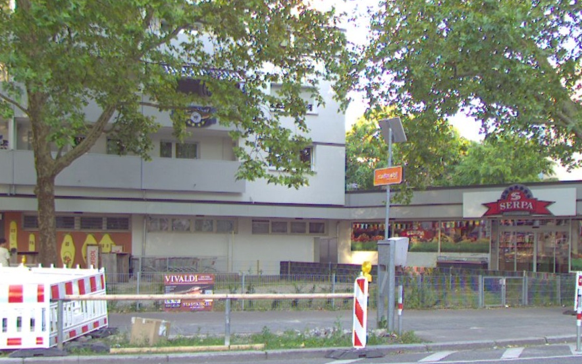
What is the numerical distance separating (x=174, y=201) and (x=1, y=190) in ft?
24.0

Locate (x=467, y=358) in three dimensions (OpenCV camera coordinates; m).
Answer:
(2.58, 2.50, 9.70)

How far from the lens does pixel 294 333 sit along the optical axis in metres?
10.9

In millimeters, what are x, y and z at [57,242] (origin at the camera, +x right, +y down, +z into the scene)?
(-10119, 2516, 27471)

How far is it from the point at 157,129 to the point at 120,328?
20270 mm

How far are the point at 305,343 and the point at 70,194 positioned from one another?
66.7ft

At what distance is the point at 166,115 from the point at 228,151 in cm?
391

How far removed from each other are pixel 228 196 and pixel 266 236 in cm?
262

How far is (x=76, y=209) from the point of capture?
26.1m

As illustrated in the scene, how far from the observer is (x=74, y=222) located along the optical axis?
92.2ft

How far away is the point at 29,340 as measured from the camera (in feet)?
28.6

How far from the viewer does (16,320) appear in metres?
12.0

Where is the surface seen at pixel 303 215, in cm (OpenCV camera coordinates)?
(53, 155, 3077)

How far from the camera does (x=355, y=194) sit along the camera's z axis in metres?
33.1

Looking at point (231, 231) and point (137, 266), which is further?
point (231, 231)

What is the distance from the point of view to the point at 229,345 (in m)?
9.77

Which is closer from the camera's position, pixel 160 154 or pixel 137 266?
pixel 137 266

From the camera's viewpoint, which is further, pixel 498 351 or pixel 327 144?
pixel 327 144

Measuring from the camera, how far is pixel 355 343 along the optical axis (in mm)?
10204

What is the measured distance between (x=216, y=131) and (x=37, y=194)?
10.8m

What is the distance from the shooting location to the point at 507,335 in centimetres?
1187

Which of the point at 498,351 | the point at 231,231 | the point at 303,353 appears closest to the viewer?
the point at 303,353

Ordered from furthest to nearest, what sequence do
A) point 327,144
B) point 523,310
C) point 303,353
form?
point 327,144, point 523,310, point 303,353
